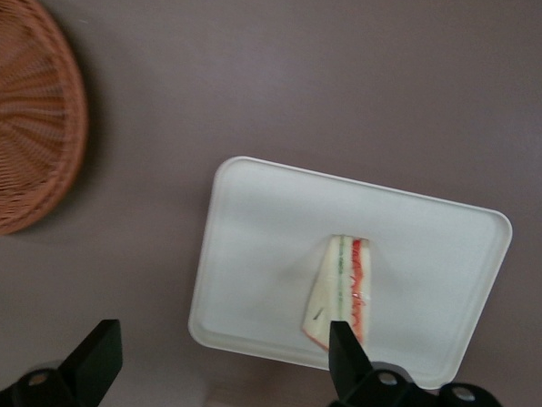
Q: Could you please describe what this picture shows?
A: A white rectangular tray holding a wedge-shaped sandwich lies on a greyish-brown surface, with part of a reddish-brown wicker basket at the left and black gripper fingers at the bottom.
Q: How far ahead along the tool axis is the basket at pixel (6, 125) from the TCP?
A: 276 mm
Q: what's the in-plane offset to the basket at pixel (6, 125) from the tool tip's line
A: left 280 mm, up 111 mm
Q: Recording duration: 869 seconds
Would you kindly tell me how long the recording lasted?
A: 869 seconds.
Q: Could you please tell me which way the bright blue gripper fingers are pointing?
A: The gripper fingers are black, not blue.
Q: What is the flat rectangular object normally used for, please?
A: Holding or serving food and other items.
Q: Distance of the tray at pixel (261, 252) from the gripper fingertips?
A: 297 mm
